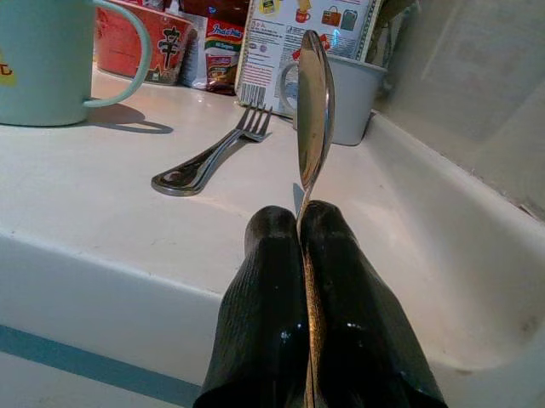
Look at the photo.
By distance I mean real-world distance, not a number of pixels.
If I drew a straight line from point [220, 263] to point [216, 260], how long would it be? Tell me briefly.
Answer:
Somewhere around 0.2cm.
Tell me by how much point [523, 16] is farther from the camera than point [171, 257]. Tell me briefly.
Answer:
Approximately 4.4cm.
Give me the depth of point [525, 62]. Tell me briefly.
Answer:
Its depth is about 13.7cm.
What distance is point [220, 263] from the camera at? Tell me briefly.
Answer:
10.7cm from the camera.
